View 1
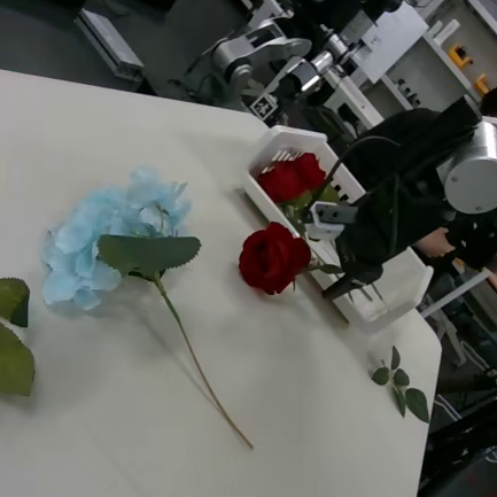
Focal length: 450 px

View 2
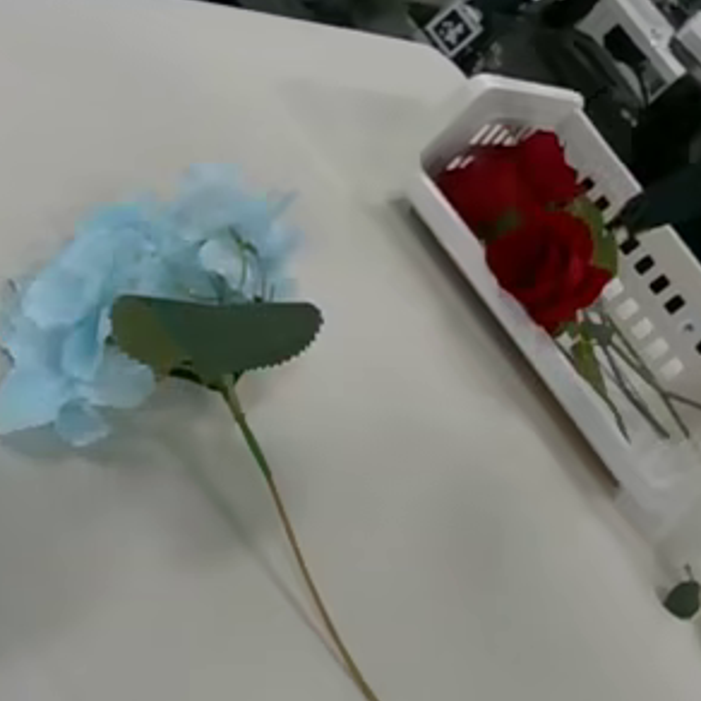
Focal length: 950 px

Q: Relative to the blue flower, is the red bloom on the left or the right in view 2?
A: right
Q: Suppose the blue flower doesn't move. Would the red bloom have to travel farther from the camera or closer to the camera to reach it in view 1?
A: closer
